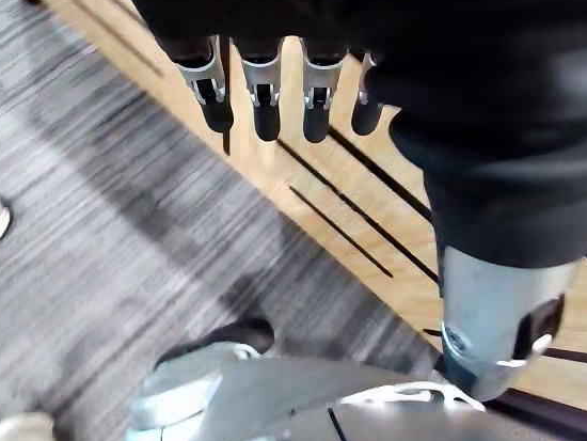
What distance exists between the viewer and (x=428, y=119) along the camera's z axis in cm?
7.0

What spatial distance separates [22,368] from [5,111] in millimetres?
520

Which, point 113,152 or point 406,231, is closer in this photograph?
point 406,231

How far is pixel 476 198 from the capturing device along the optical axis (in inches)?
2.92

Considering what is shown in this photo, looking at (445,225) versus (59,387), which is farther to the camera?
(59,387)

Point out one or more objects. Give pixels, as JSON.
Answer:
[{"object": "wooden stand", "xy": [323, 197]}]

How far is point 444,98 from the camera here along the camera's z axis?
6.4 cm

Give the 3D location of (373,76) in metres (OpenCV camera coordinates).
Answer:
(0.019, -0.034, 0.074)

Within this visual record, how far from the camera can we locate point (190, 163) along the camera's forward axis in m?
0.728

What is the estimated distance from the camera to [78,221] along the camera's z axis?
0.647 m

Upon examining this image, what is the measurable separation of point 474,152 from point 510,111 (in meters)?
0.012

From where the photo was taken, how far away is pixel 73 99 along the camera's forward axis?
72.4 cm

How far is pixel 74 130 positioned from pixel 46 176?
0.378ft

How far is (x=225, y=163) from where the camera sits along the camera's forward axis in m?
0.745

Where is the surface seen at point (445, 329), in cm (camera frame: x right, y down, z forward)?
(5.6, 4.0, 11.9)

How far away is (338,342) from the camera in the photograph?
0.680 metres

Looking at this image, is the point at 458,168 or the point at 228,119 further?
the point at 228,119

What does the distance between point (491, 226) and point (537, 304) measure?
0.102 ft
